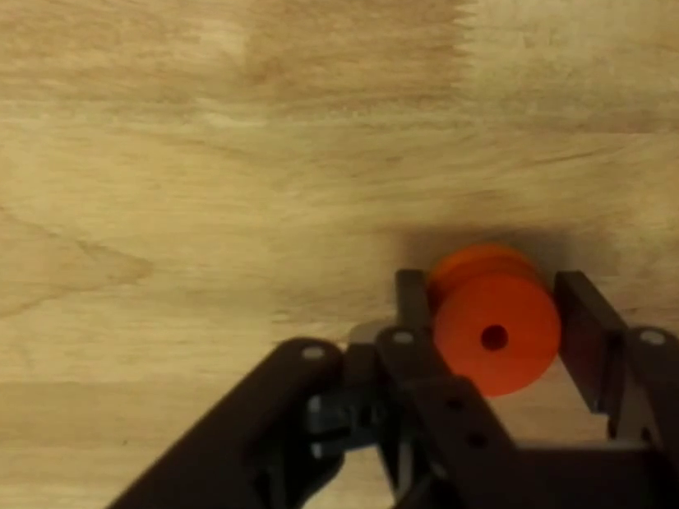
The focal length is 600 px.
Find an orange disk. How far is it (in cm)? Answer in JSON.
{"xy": [496, 323], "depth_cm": 15.4}
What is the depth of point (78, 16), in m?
0.15
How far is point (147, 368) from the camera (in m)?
0.18
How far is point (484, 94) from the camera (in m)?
0.16
